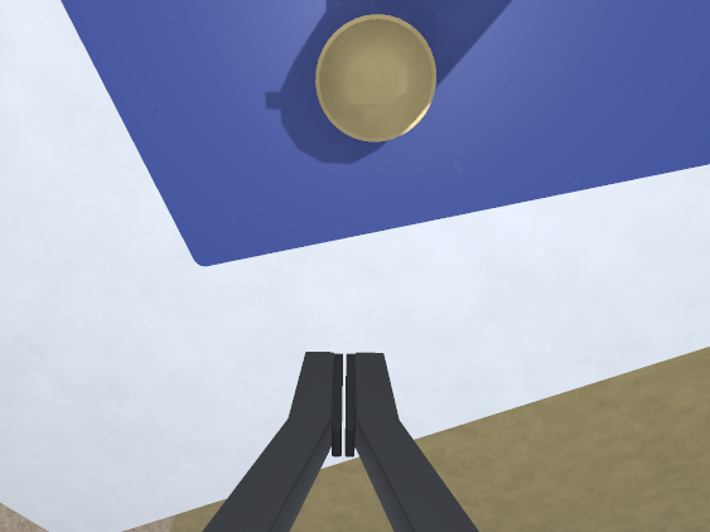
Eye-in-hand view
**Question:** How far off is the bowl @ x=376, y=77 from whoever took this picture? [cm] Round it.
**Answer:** The bowl @ x=376, y=77 lies at roughly 36cm from the camera.

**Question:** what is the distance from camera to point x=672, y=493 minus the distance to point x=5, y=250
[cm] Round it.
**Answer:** Relative to the camera, point x=672, y=493 is deeper than point x=5, y=250 by 125cm.

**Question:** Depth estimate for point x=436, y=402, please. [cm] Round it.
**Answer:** The distance between the camera and point x=436, y=402 comes out to 56cm.

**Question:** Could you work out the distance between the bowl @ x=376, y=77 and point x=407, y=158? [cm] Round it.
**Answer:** A string stretched from the bowl @ x=376, y=77 to point x=407, y=158 would measure 7cm.

